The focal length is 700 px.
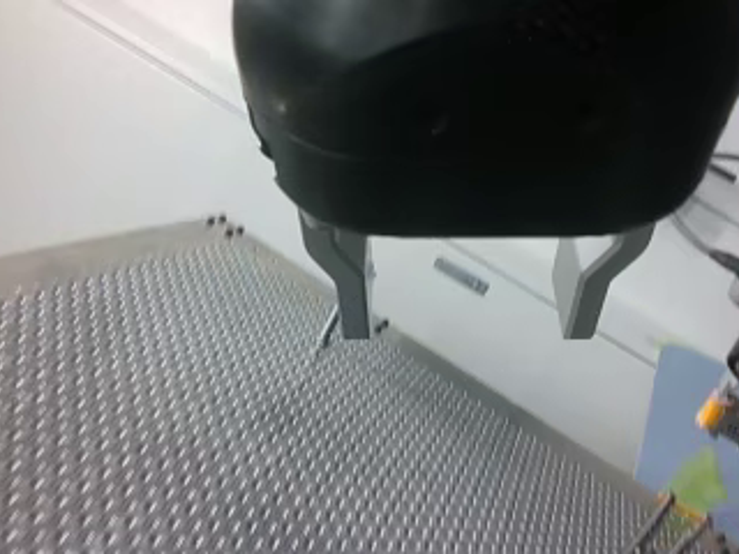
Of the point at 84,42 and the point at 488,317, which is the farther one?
the point at 84,42

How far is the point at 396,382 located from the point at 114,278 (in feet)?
1.053

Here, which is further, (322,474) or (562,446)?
(562,446)

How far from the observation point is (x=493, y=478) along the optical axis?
71.8cm

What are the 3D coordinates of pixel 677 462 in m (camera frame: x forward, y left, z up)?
(1.016, -0.459, -0.277)

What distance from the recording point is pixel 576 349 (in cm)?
132.3

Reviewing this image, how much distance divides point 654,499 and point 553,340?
0.511m

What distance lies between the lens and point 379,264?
4.690 feet

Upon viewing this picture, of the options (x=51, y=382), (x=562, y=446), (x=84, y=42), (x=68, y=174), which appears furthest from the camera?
(x=68, y=174)

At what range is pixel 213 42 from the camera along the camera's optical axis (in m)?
1.750

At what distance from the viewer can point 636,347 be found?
129.8 centimetres

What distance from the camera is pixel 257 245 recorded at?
97.0 cm

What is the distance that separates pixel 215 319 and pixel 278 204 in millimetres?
765

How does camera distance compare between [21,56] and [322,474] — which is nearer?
[322,474]

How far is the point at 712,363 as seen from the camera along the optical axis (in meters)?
1.256

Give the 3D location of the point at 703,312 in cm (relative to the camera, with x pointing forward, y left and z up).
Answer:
(133.1, -64.9, -6.9)

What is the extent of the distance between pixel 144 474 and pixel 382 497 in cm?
20.4

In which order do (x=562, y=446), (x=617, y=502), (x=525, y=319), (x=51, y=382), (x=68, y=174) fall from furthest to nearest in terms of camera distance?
(x=68, y=174) → (x=525, y=319) → (x=562, y=446) → (x=617, y=502) → (x=51, y=382)

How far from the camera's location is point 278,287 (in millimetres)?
887

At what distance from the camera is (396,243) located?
1.408 metres

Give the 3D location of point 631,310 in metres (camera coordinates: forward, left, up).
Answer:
(1.382, -0.527, -0.067)

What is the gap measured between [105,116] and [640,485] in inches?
52.51
